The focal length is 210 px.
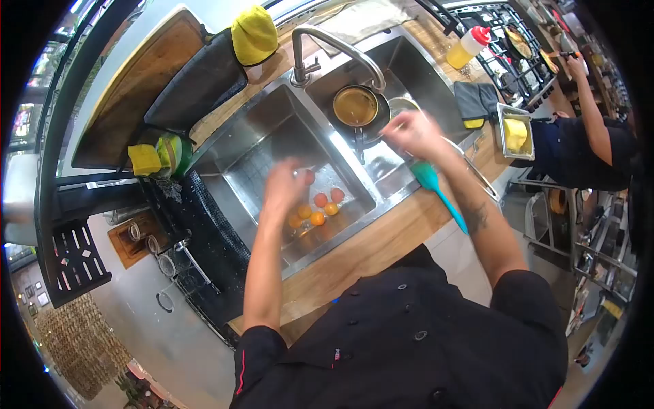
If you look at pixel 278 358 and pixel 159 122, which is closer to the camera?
pixel 278 358

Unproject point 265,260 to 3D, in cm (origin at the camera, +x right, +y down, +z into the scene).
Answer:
(-12.0, 10.7, 40.6)

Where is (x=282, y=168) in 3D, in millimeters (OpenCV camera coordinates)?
(-100, -91, 478)

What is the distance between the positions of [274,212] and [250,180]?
358 millimetres

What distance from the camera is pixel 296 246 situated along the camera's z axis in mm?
836

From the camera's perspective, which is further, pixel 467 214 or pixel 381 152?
pixel 381 152

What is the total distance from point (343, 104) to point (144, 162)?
0.61 metres

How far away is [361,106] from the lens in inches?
24.85

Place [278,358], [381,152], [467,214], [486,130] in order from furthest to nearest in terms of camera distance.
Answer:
1. [381,152]
2. [486,130]
3. [467,214]
4. [278,358]

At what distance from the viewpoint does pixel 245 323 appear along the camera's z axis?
0.36m

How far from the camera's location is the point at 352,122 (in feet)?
2.11

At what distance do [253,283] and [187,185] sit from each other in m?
0.37

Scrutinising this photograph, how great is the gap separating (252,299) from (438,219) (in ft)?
1.64

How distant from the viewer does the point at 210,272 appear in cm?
56.3

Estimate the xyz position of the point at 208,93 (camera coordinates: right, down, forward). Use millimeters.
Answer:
(-316, -307, 440)

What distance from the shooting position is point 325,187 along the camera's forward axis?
70.5cm

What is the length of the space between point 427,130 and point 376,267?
36.8 centimetres

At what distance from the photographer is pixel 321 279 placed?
1.822ft

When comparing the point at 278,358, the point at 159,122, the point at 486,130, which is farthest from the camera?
the point at 486,130

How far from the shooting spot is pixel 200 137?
50.7cm

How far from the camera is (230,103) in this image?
1.582 feet

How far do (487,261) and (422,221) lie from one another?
231mm
